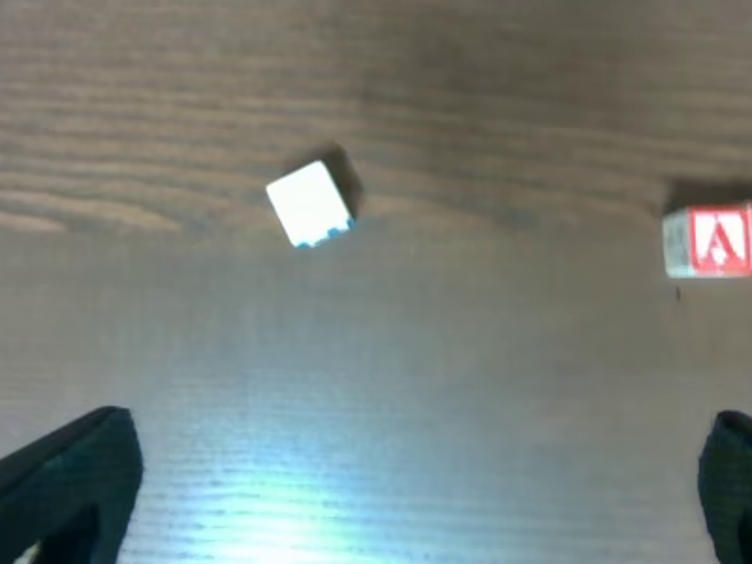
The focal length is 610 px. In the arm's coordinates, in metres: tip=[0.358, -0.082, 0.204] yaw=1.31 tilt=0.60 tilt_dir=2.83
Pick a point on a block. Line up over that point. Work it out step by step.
Block: pixel (303, 194)
Going straight down, the gripper lands at: (396, 354)
Gap right in the image: about -0.045 m
Gap up in the image: about 0.075 m
Image right, in the arm's axes = (cos(yaw), sin(yaw)) = (cos(1.31), sin(1.31)) = (0.258, 0.966)
Image up, in the arm's axes = (-sin(yaw), cos(yaw)) = (-0.966, 0.258)
Move = gap right * image right + gap up * image up = -0.045 * (0.258, 0.966) + 0.075 * (-0.966, 0.258) = (-0.084, -0.024) m
Target = tip + move = (0.358, -0.082) + (-0.084, -0.024) = (0.274, -0.106) m
Distance to move = sqrt((-0.084)^2 + (-0.024)^2) = 0.087 m
Already lined up (within 0.02 m)? 0.087 >= 0.02, so no
